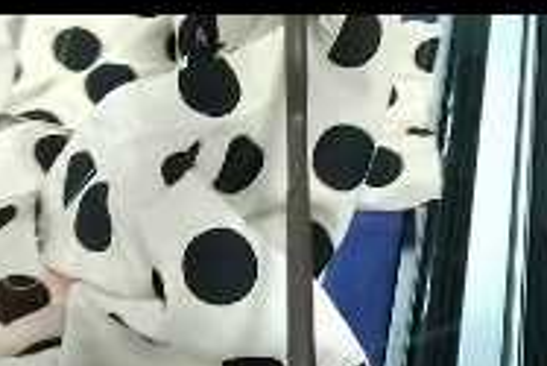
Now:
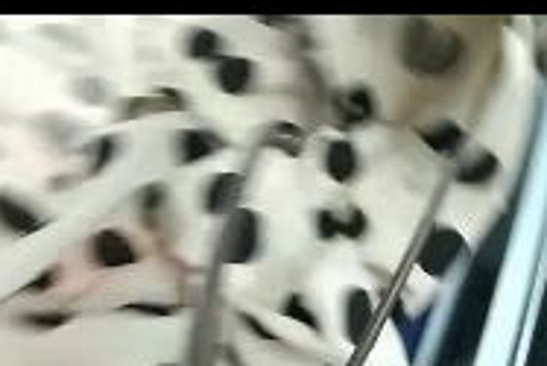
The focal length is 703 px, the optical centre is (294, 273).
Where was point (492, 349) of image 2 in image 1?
[491, 178]
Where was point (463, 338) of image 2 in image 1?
[455, 177]
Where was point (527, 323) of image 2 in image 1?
[524, 136]
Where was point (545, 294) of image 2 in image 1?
[535, 98]
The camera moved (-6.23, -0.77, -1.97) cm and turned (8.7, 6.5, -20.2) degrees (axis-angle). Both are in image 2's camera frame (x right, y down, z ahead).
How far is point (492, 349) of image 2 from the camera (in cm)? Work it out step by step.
Match in image 1: (491, 178)
Lens distortion: small
With the camera's turn undone = (491, 178) rotated by (-8.7, -6.5, 20.2) degrees = (410, 342)
Disparity in x = 410 - 492 = -82 px
Pixels from centre = 410 - 294 = 116 px
Depth = (focal length * move right - pixels from centre * move ahead) / disparity = (703 * (-6.23) - 116 * (-1.97)) / (-82) = (-4379.69 - (-228.52)) / (-82) = -4151.17 / (-82) = 50.6 cm
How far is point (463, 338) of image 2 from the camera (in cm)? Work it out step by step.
Match in image 1: (455, 177)
Lens distortion: small
With the camera's turn undone = (455, 177) rotated by (-8.7, -6.5, 20.2) degrees = (378, 329)
Disparity in x = 378 - 463 = -85 px
Pixels from centre = 378 - 294 = 84 px
Depth = (focal length * move right - pixels from centre * move ahead) / disparity = (703 * (-6.23) - 84 * (-1.97)) / (-85) = (-4379.69 - (-165.48)) / (-85) = -4214.21 / (-85) = 49.6 cm
